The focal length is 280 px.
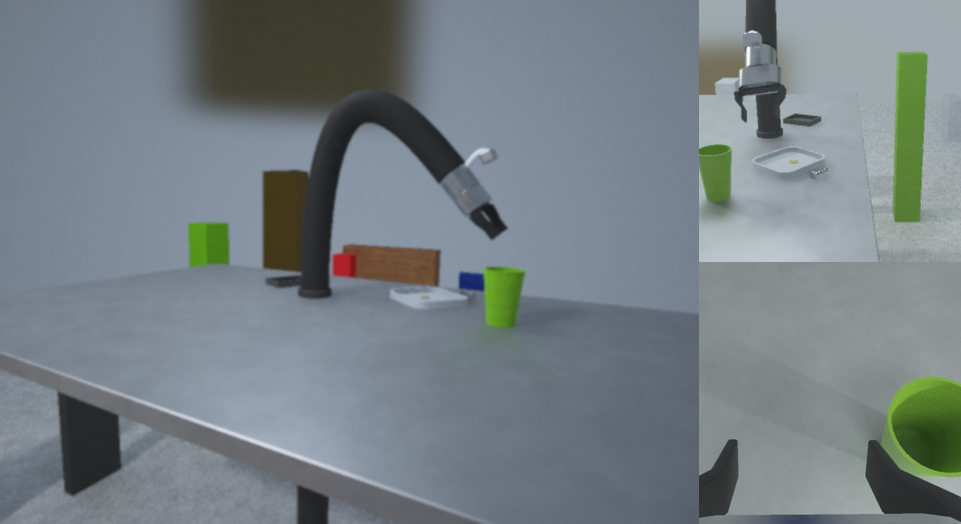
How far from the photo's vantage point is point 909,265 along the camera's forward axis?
1.447 ft

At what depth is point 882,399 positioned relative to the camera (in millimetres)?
359

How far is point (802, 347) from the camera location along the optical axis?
1.270ft

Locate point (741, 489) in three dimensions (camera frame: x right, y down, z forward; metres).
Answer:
(-0.099, 0.108, 0.319)

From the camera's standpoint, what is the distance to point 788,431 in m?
0.343

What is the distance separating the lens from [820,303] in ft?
1.362

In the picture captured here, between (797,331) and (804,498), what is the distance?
217 mm

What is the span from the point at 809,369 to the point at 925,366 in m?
0.148

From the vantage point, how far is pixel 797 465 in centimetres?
32.9

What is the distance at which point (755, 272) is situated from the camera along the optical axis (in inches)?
17.32

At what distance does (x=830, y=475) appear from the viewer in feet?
1.067

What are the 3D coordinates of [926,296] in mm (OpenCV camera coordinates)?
(137, -138, 418)

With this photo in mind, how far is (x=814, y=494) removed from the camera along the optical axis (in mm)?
318

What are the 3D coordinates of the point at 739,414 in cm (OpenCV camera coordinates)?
(-11.4, 2.7, 35.1)
